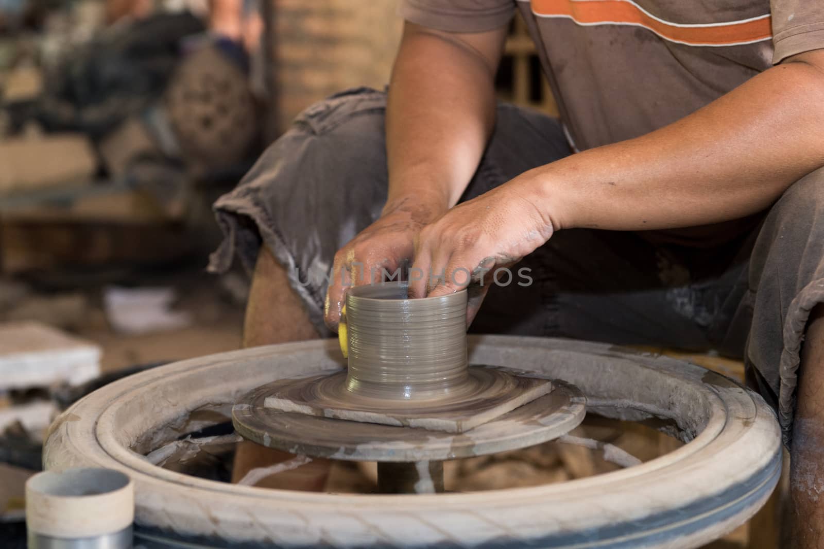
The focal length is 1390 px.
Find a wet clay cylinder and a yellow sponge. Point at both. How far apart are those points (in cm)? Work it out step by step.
Wet clay cylinder: at (406, 343), depth ≈ 115.7 cm
Yellow sponge: at (343, 333), depth ≈ 122.4 cm
Difference across the image ≈ 5.6 cm
Depth difference = 122.4 − 115.7 = 6.7 cm
Distance = √(difference across the image² + depth difference²) = √(5.6² + 6.7²) = 8.7 cm
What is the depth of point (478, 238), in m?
1.150
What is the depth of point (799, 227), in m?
1.137
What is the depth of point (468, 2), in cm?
155.0
